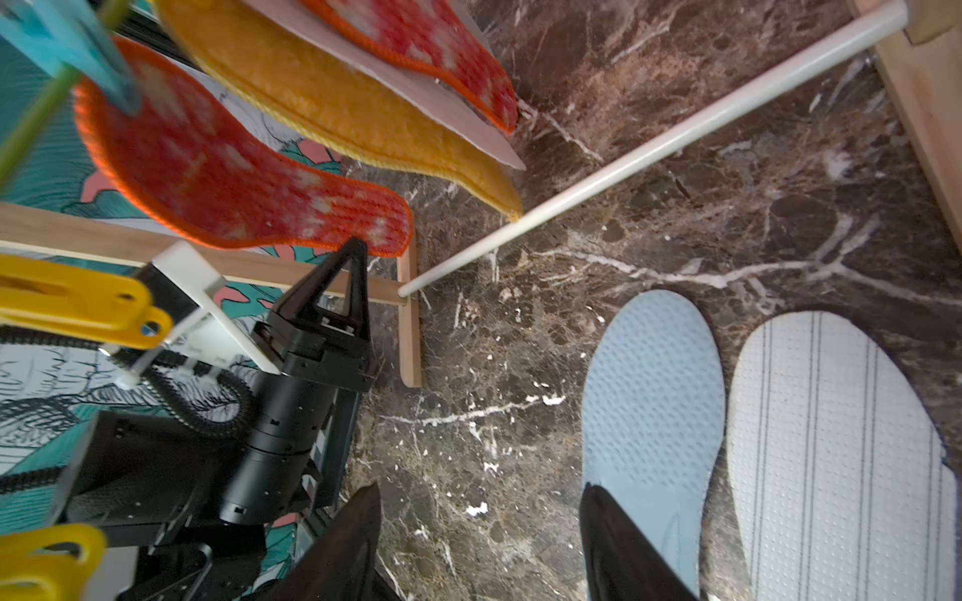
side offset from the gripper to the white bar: 9 cm right
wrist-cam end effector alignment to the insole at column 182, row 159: 14 cm left, 8 cm up
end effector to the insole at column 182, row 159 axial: 10 cm
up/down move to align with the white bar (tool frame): 6 cm up
